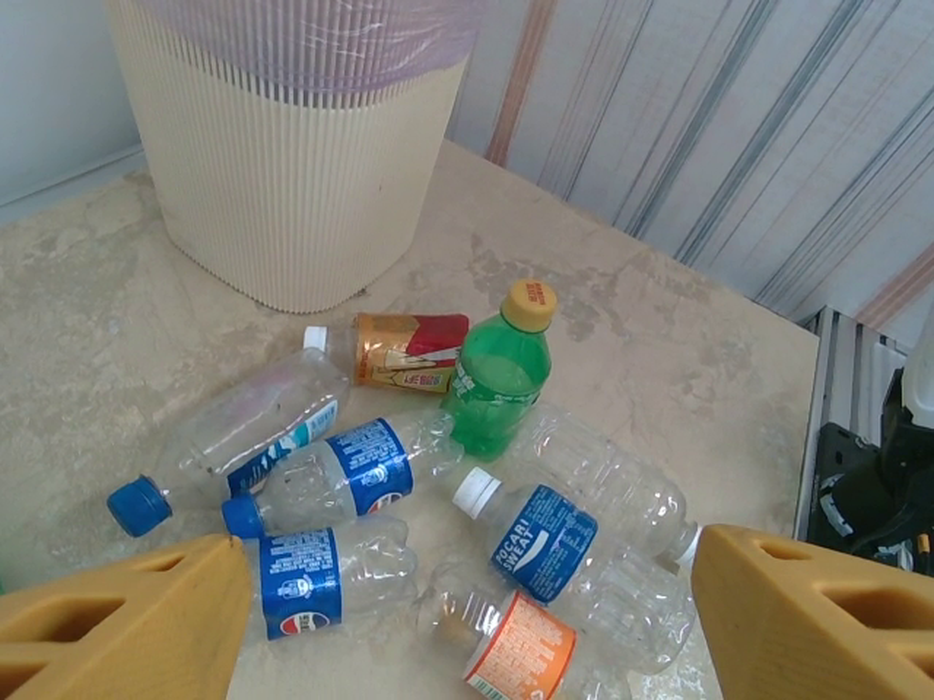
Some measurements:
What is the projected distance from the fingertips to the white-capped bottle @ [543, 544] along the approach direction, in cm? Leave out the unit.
18.9
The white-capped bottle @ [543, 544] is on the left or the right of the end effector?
right
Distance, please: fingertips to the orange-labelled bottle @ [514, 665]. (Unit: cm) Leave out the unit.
25.0
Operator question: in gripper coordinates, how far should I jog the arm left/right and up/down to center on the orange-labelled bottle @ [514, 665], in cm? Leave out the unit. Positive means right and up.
+2.7, -21.4
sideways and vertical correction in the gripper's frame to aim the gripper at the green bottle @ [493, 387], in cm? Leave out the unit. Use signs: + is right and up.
+1.8, -11.3
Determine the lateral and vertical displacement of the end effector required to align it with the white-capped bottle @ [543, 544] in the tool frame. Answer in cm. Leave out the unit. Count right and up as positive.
+4.8, -18.9
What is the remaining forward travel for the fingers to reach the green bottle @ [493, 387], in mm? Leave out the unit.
250
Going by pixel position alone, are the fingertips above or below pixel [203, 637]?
above
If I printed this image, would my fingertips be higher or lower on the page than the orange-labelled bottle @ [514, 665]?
higher
